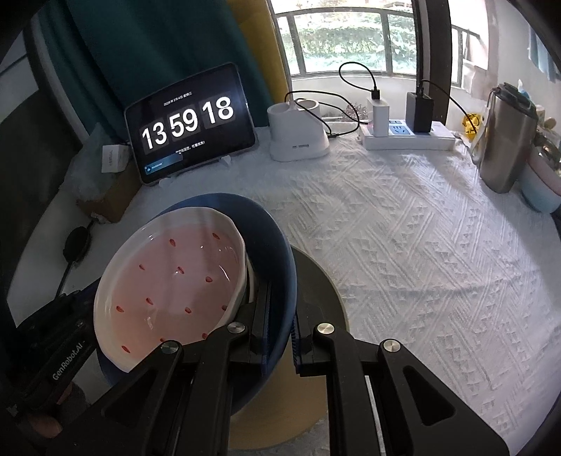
How far back from the lens is the bench at column 421, row 246?
20 cm.
Of the two, point column 177, row 268 and point column 222, row 221, which one is farther back?
Point column 177, row 268.
In terms of depth, which comes first from the camera: point column 453, row 159 or point column 149, row 288?
Point column 149, row 288.
What's the distance from my viewpoint to point column 418, row 87?
24 cm.
Tell me if point column 309, row 338 is nearer to the camera than 3.1 cm. (Y/N)
N.
Tell me the distance between the camera and point column 377, row 302.
18 cm.
Determine the distance from the bench at column 421, row 246 to point column 309, row 338.
20 cm.
Distance of point column 177, row 268 relative to point column 418, row 87?
41 cm.
